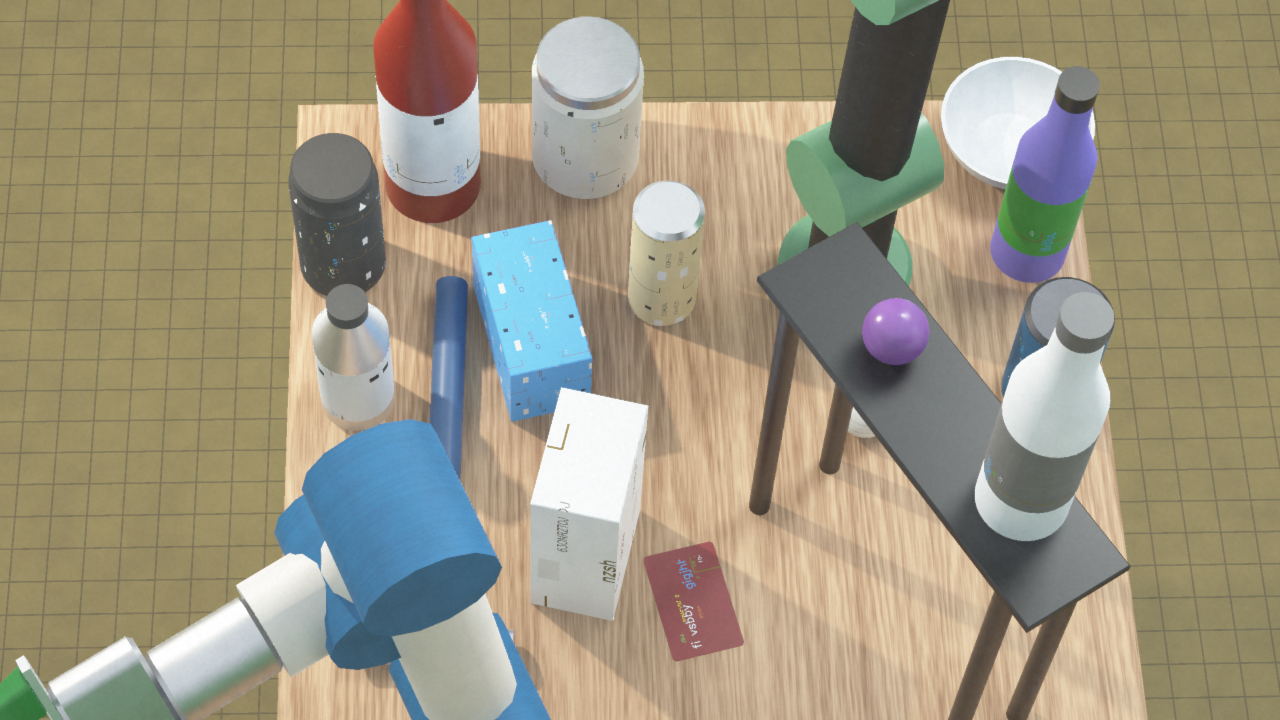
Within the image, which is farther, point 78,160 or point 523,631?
point 78,160

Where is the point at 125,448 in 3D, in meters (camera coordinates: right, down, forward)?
(-0.548, 0.094, 2.928)

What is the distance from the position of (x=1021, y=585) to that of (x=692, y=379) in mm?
468

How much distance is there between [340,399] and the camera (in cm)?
203.3

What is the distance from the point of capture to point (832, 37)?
3.219 meters

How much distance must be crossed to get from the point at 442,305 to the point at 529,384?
112 millimetres

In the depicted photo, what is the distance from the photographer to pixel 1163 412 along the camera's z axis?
299.3 cm

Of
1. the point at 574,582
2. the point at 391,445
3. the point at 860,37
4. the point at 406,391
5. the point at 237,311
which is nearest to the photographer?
the point at 391,445

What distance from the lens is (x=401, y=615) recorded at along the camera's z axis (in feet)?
4.886

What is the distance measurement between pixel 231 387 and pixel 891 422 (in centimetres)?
135.7

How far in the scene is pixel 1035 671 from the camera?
6.209 ft

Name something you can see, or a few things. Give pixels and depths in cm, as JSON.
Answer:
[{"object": "bottle", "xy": [353, 360], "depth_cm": 198.3}]

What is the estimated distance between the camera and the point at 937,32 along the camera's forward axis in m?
1.819

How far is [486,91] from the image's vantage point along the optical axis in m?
3.165

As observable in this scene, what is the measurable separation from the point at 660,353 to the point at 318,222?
0.934 ft

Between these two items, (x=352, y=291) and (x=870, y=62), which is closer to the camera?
(x=870, y=62)

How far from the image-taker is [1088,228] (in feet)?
10.182

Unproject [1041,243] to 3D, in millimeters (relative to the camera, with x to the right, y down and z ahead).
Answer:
(308, -89, 2106)
